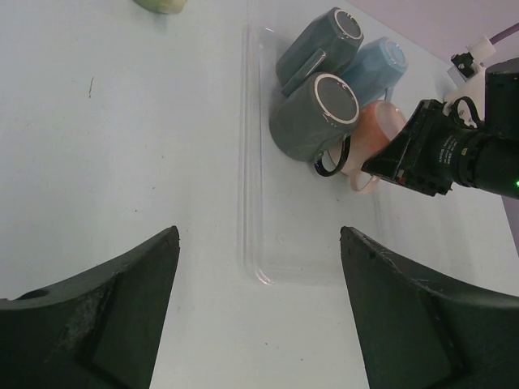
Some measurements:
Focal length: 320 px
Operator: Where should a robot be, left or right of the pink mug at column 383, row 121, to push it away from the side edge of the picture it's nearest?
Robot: right
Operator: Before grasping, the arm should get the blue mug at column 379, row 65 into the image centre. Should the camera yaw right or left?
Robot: right
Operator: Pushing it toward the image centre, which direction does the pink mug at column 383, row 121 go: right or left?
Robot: left
